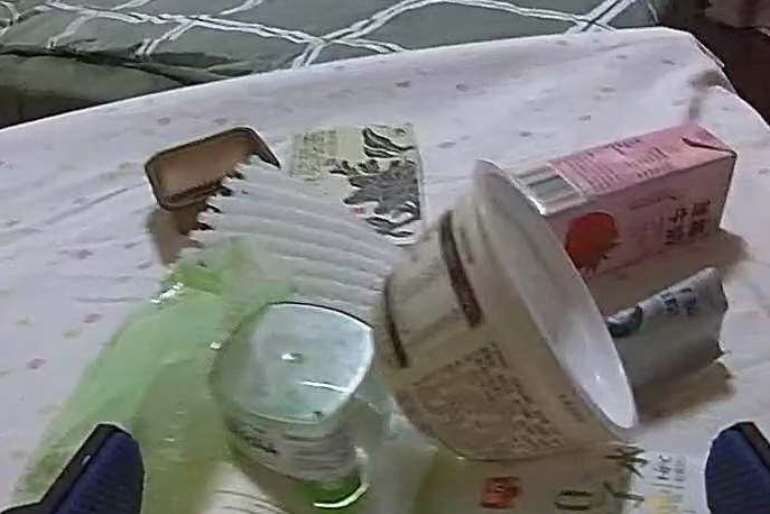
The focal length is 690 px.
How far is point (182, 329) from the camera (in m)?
0.22
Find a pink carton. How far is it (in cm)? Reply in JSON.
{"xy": [629, 201], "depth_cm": 31.3}
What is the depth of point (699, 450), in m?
0.25
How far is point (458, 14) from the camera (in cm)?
119.5
